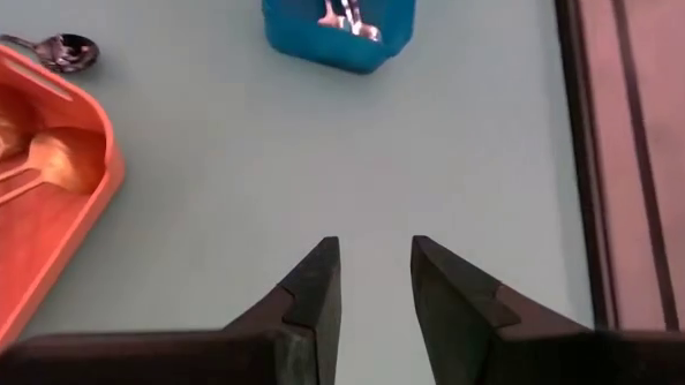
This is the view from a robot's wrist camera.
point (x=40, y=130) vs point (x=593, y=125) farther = point (x=593, y=125)
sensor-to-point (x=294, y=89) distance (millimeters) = 348
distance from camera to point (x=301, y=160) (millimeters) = 335
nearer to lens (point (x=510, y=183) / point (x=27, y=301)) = point (x=27, y=301)
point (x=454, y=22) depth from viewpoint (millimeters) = 415
